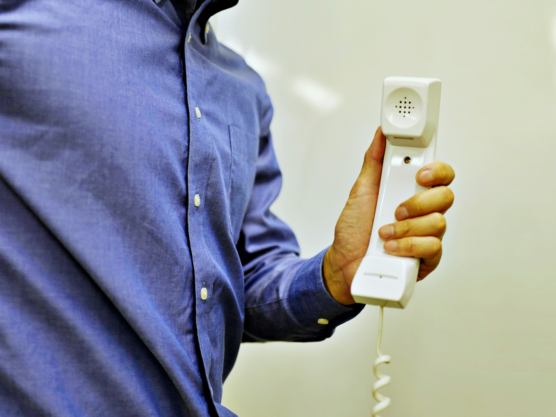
**Question:** Give me the range from the camera to the shirt pocket seen at [242, 175].
a. 327 millimeters
b. 643 millimeters
**Answer:** b

**Question:** Roughly how far is the shirt cuff seen at [317, 299] from the shirt pocket seen at [242, 175] in the actual scene?
a. 86 millimeters
b. 267 millimeters
c. 471 millimeters
d. 151 millimeters
**Answer:** d

**Question:** The white telephone handset seen at [398, 185] — how long is it?
a. 201 millimeters
b. 110 millimeters
c. 61 millimeters
**Answer:** a

